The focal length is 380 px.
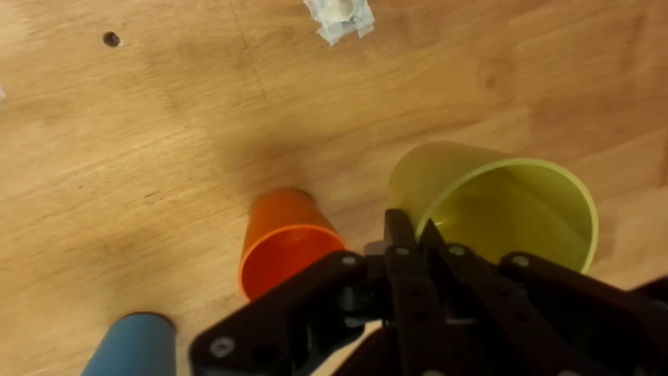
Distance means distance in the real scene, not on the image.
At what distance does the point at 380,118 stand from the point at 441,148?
0.439 feet

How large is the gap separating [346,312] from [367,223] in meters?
0.235

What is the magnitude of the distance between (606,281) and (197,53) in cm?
52.3

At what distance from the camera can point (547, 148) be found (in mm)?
366

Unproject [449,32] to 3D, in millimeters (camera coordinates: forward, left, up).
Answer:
(297, -88, 123)

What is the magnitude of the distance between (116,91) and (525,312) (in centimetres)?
27.6

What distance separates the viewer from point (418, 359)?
7.3 cm

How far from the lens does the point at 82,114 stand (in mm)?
262

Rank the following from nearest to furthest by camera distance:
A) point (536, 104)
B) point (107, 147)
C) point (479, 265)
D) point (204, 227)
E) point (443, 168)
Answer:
1. point (479, 265)
2. point (443, 168)
3. point (107, 147)
4. point (204, 227)
5. point (536, 104)

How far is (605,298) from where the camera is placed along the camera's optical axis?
0.334 ft

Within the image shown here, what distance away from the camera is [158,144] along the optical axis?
283 millimetres

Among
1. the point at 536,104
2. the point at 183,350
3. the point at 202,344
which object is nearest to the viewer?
the point at 202,344

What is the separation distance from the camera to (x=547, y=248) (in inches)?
6.81

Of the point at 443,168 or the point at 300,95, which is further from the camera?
the point at 300,95

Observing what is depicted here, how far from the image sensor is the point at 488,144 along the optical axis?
1.147 ft

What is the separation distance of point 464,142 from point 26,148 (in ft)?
1.108

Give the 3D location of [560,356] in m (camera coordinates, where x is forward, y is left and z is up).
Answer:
(0.074, -0.043, -0.032)

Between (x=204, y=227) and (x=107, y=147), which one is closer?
(x=107, y=147)

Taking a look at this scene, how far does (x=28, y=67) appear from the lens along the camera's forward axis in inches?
9.59

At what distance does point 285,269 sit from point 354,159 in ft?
0.357

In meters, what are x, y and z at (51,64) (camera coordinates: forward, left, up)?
(0.246, 0.182, 0.081)

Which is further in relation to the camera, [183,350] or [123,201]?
[183,350]

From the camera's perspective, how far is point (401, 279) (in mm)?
104
